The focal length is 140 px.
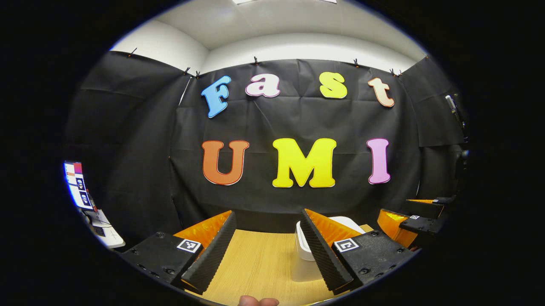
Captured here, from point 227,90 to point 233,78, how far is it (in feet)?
0.460

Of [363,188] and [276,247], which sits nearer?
[276,247]

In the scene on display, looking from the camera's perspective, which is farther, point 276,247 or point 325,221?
point 276,247

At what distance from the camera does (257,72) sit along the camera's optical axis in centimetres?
86.0

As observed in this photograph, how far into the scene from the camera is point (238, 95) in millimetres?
853

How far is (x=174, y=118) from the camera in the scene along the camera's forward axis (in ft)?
2.557

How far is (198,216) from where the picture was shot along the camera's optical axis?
75.2 cm

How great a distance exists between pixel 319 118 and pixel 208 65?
1.239 m

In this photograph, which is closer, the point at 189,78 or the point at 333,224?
the point at 333,224

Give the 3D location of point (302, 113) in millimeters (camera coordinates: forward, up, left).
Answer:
(795, 292, -191)

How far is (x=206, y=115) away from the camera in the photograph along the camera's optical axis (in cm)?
85.2

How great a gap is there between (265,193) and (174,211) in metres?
0.667

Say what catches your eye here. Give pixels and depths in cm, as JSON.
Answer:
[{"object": "bin", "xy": [304, 255], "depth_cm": 23.7}]

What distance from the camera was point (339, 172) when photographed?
709 millimetres

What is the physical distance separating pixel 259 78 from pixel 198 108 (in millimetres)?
520

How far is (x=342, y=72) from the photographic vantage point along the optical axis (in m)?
0.799

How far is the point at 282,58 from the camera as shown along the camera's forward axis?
0.879 m

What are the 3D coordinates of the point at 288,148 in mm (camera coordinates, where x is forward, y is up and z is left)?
(771, 42, -95)
